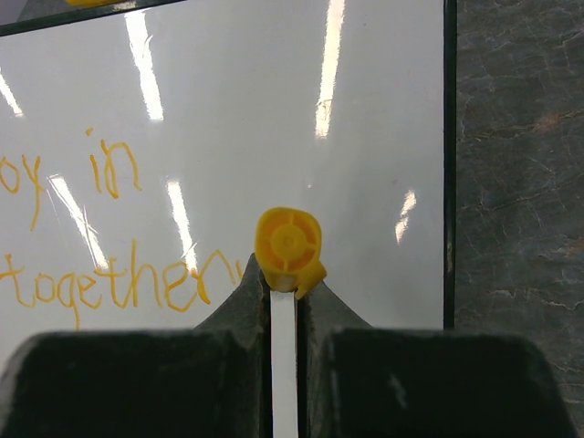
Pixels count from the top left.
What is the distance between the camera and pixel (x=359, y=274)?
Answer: 20.1 centimetres.
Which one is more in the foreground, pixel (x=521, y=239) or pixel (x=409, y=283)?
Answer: Pixel (x=409, y=283).
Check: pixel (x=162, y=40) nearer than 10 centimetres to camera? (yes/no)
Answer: No.
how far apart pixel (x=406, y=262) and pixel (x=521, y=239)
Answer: 12.2 centimetres.
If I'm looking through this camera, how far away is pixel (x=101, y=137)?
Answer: 21.9 centimetres.
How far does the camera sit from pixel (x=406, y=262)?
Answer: 19.6 centimetres.
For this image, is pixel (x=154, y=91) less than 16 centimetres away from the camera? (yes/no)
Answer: No.
